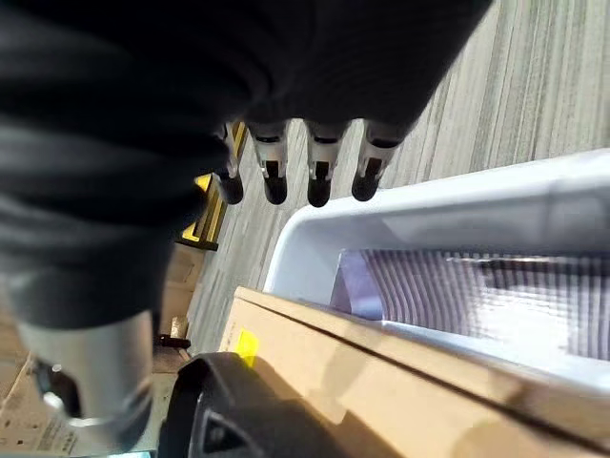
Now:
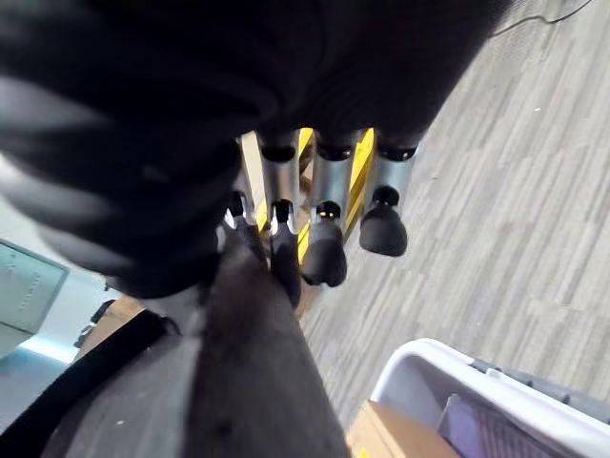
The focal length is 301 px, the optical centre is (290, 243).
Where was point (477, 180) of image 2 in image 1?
hidden
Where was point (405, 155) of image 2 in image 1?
on the gripper
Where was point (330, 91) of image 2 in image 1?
on the gripper
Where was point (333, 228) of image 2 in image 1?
moved
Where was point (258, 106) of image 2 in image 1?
on the gripper
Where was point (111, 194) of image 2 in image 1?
on the gripper
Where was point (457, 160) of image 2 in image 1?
hidden
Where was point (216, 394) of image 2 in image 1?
on the gripper
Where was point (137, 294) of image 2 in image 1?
on the gripper
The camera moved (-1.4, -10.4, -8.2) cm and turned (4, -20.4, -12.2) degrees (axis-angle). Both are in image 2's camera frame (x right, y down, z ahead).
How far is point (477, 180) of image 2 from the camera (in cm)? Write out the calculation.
Match in image 1: hidden, so can't triangulate
Depth by eye ~ 100.4 cm
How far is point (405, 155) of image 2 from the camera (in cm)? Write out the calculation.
Match in image 1: it moves with the camera, so can't triangulate
Depth by eye ~ 11.4 cm
